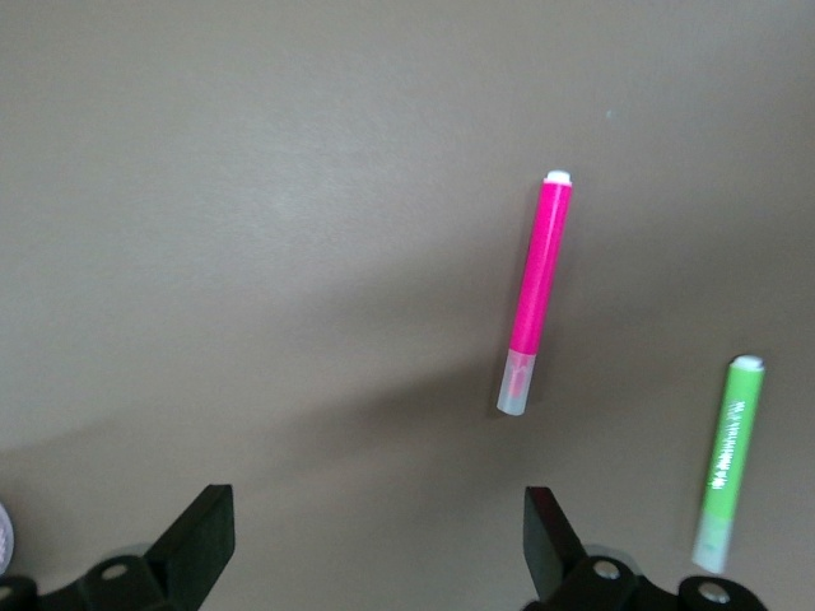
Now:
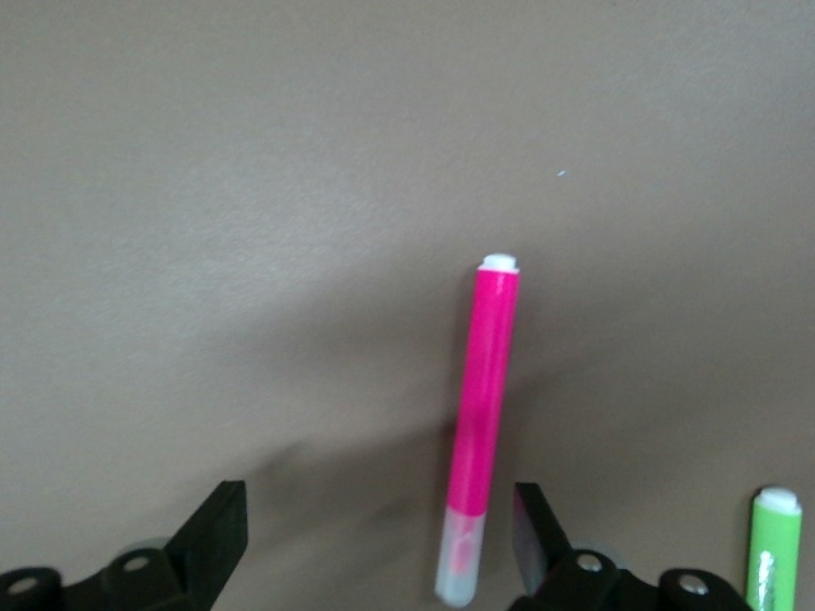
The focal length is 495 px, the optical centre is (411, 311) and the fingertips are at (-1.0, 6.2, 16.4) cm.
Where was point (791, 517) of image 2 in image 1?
[756, 373]
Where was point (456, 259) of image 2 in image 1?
[525, 175]
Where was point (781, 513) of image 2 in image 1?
[748, 370]
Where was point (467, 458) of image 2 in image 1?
[527, 315]
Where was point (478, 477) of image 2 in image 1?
[533, 329]
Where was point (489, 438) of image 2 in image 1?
[541, 308]
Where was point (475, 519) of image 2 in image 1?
[529, 357]
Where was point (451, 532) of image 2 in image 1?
[511, 366]
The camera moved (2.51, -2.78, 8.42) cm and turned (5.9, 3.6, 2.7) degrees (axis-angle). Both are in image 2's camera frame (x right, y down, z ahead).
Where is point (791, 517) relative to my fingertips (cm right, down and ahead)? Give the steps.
In image 1: (756, 373)
Lens distortion: small
Without the rotation = (756, 373) rotated by (-5.9, -3.6, -2.7) degrees = (720, 407)
Parallax in y = 407 − 517 = -110 px
Pixels from centre = 407 − 311 = 96 px
Depth = (focal length × move down − pixels from centre × move ahead) / parallax = (495 × (-2.78) − 96 × 8.42) / (-110) = (-1376.1 − 808.32) / (-110) = -2184.42 / (-110) = 19.9 cm
Right of the camera ≈ 15.4 cm
Down from the camera ≈ 8.4 cm
Offset = (right, down, depth) − fingertips = (15.4, 8.4, 19.9) − (-1.0, 6.2, 16.4) = (16.4, 2.2, 3.5) cm
Between the fingers? no
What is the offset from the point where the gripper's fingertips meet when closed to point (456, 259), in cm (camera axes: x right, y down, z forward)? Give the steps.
In image 1: (525, 175)
Lens distortion: small
Without the rotation = (525, 175) rotated by (-5.9, -3.6, -2.7) degrees = (485, 225)
Parallax in y = 225 − 259 = -34 px
Pixels from centre = 225 − 311 = -86 px
Depth = (focal length × move down − pixels from centre × move ahead) / parallax = (495 × (-2.78) − (-86) × 8.42) / (-34) = (-1376.1 − (-724.12)) / (-34) = -651.98 / (-34) = 19.2 cm
Right of the camera = (x − centre x) × depth / focal length = (456 − 411) × 19.2 / 495 = 1.7 cm
Down from the camera = (y − centre y) × depth / focal length = (259 − 311) × 19.2 / 495 = -2.0 cm
Offset = (right, down, depth) − fingertips = (1.7, -2.0, 19.2) − (-1.0, 6.2, 16.4) = (2.7, -8.2, 2.8) cm
Between the fingers? no
